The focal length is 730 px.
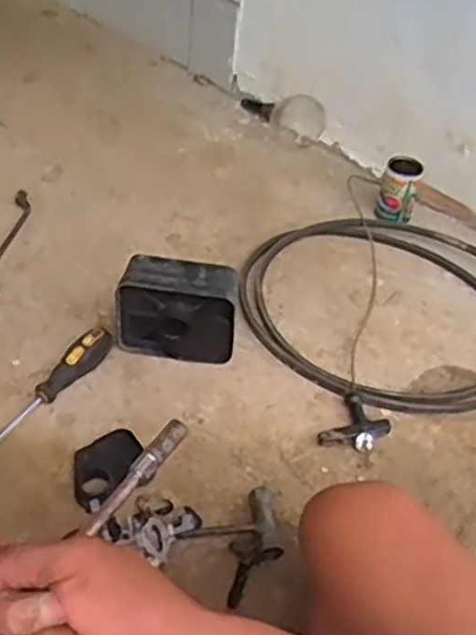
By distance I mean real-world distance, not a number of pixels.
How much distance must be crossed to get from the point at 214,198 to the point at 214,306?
337 mm

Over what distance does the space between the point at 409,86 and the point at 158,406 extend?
60.1cm

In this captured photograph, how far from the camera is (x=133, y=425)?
75.7 cm

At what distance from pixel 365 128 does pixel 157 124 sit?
35.2 centimetres

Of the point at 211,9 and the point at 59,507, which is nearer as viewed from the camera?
the point at 59,507

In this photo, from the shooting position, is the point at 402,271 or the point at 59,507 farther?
the point at 402,271

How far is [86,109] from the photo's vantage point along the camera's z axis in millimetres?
1236

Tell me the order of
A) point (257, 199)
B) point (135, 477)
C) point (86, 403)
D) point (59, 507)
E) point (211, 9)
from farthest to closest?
point (211, 9) > point (257, 199) > point (86, 403) > point (59, 507) > point (135, 477)

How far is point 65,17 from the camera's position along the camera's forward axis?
4.995 ft

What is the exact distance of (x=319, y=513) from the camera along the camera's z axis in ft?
1.80

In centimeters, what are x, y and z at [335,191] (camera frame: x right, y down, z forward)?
(15.2, -19.6, 113.3)

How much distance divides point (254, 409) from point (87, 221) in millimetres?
390

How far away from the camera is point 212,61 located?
1329 millimetres

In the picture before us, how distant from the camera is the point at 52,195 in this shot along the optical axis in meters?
1.04

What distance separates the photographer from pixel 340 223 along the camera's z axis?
1.05 meters

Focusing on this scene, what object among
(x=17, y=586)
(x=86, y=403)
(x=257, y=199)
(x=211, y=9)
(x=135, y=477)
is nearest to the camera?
(x=17, y=586)

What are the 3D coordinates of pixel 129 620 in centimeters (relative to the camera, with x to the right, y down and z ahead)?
(-5.0, 13.9, 33.4)

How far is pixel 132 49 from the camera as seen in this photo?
1442mm

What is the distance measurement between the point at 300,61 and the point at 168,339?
2.021ft

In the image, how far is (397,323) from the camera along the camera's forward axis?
0.94m

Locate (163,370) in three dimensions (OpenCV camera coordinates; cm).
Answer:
(-8.5, 6.0, 82.7)

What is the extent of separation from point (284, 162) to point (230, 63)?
253 millimetres

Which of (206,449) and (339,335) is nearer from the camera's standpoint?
(206,449)
